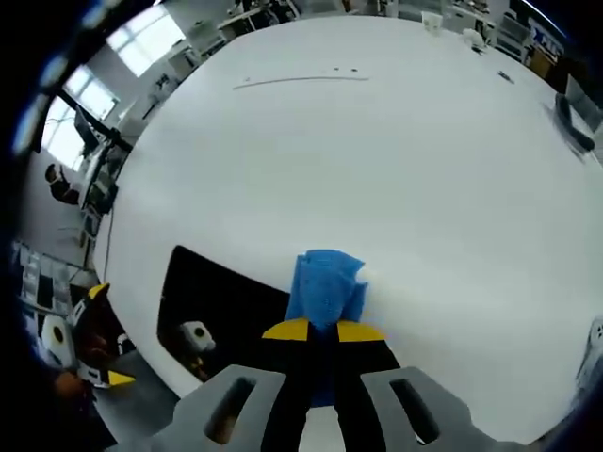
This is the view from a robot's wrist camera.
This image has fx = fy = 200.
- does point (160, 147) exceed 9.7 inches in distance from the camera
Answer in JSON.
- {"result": true}
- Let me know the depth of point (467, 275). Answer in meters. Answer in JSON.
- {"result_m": 0.150}
